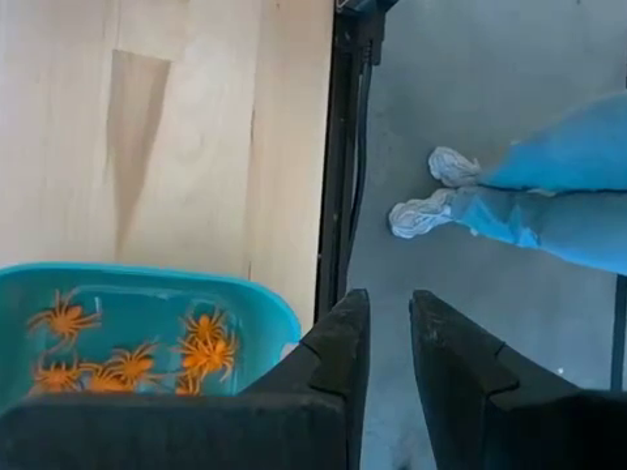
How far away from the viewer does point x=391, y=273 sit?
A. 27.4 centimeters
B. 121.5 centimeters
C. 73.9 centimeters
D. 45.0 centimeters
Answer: B.
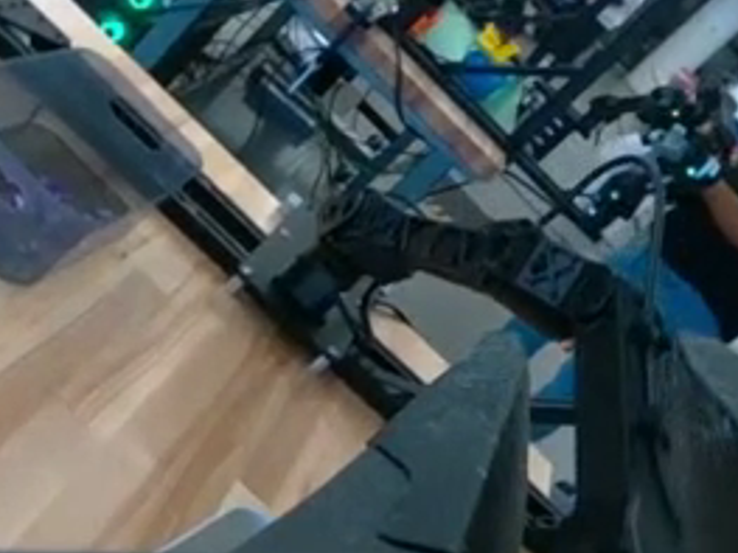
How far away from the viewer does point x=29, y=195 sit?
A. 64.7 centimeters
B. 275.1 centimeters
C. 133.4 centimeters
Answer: A.
